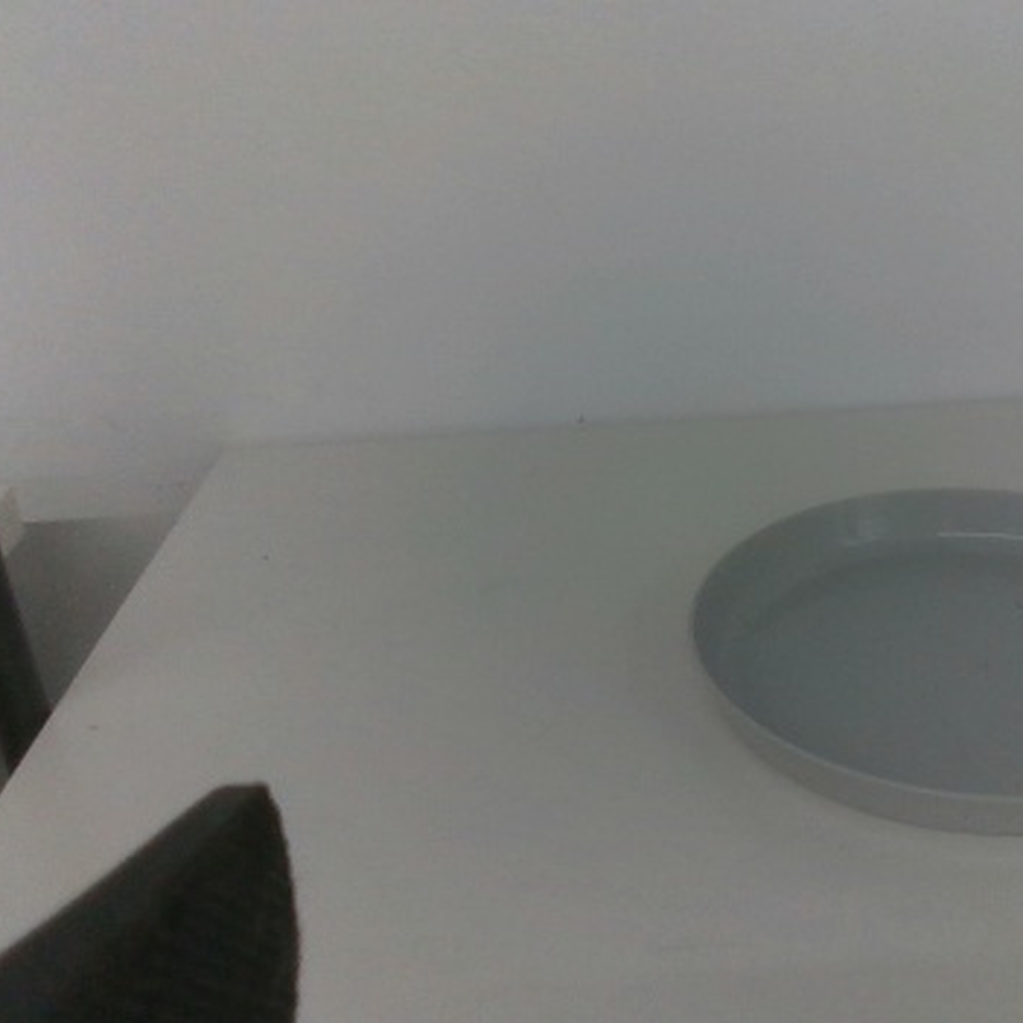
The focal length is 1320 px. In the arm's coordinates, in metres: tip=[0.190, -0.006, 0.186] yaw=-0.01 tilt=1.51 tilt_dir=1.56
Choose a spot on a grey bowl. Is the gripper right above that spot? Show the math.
Grey bowl: at (963, 639)
Spot straight below the gripper: below the image
Gap right in the image ≈ 0.094 m
Gap up in the image ≈ 0.297 m
Image right, in the arm's axes = (cos(yaw), sin(yaw)) = (cos(-0.01), sin(-0.01)) = (1.000, -0.010)
Image up, in the arm's axes = (-sin(yaw), cos(yaw)) = (0.010, 1.000)
Move = gap right × image right + gap up × image up = 0.094 × (1.000, -0.010) + 0.297 × (0.010, 1.000) = (0.097, 0.296) m
New position = tip + move = (0.190, -0.006) + (0.097, 0.296) = (0.287, 0.290) m
Length of the move = √(0.097² + 0.296²) = 0.311 m
Lined up (within 0.02 m)? 0.311 ≥ 0.02, so no
